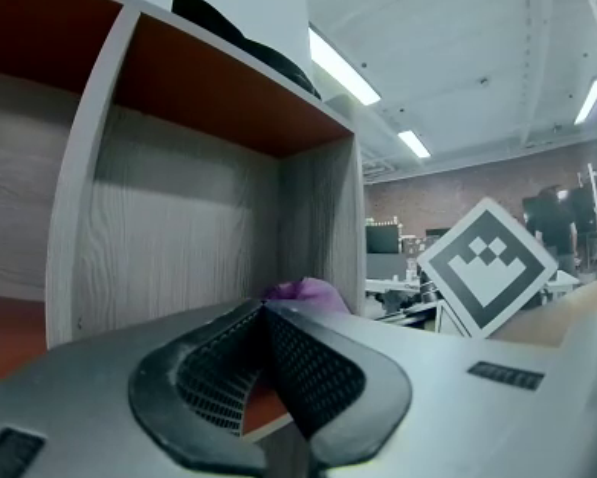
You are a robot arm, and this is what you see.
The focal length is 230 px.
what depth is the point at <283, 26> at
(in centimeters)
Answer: Maybe 35.9 cm.
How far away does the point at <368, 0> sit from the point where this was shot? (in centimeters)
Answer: Roughly 117.6 cm.
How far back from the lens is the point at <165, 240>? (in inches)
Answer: The depth is 8.8 in.
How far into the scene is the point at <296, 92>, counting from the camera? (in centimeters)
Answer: It's about 17.7 cm away.
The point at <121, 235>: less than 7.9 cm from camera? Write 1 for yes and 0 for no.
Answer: 0
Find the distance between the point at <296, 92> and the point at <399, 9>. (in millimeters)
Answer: 2155 mm
